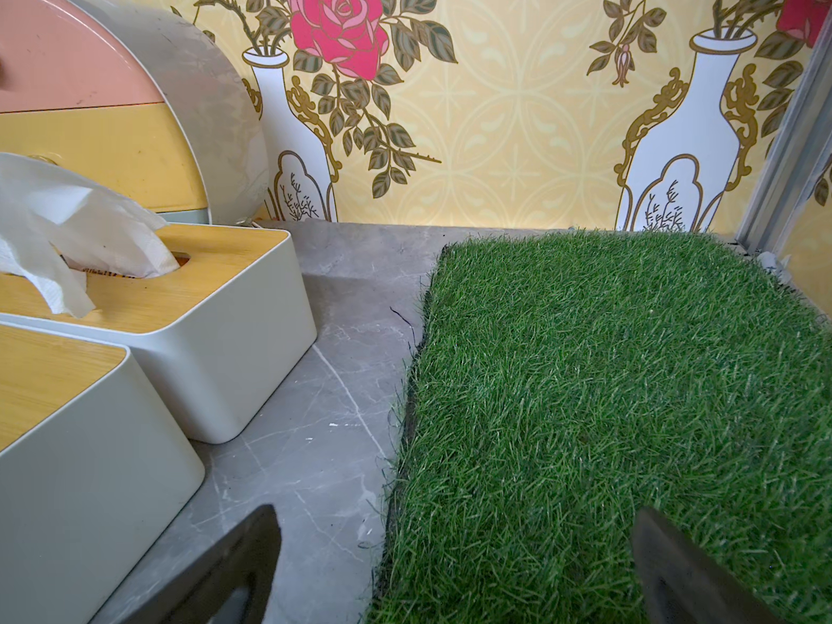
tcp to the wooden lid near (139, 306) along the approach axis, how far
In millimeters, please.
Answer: Around 129 mm forward.
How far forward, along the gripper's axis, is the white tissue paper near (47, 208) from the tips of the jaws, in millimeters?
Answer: Roughly 125 mm ahead of the tips.
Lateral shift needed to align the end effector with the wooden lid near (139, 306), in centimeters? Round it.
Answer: Maybe 19 cm left.
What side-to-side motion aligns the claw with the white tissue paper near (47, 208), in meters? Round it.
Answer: Around 0.21 m left.
